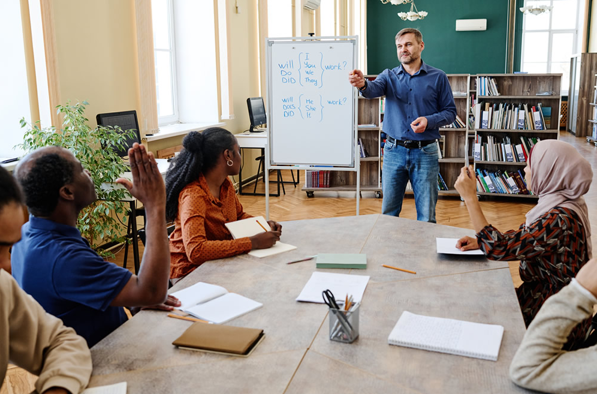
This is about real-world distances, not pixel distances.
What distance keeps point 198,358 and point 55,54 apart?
125 inches

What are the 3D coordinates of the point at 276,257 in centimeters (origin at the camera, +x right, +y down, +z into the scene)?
(-9, 26, 225)

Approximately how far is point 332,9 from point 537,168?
10.2 meters

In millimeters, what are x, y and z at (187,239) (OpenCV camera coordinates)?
(-464, 179, 2232)

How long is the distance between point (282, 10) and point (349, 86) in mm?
4989

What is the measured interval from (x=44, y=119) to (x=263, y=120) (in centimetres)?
375

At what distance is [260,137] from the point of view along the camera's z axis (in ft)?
22.0

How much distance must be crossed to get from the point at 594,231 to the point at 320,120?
119 inches

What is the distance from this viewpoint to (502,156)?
6403 millimetres

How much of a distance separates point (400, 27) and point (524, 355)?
49.9ft

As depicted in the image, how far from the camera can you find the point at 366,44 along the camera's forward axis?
15.5 m

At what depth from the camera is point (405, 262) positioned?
2144 millimetres

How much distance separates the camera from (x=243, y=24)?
7.22m

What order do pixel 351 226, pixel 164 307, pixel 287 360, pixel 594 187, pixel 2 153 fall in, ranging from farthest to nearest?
1. pixel 594 187
2. pixel 2 153
3. pixel 351 226
4. pixel 164 307
5. pixel 287 360

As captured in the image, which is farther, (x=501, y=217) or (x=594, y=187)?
(x=594, y=187)

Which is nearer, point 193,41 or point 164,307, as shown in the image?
point 164,307

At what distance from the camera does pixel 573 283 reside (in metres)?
1.20

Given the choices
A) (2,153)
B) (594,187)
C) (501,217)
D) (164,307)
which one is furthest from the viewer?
(594,187)

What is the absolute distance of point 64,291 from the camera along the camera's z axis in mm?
1482

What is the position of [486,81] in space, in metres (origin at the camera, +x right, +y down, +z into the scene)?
(2.25, -1.39, 6.37)

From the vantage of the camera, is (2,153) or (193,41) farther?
(193,41)

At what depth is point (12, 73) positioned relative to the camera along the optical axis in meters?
3.77

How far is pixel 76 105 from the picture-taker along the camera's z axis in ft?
11.6
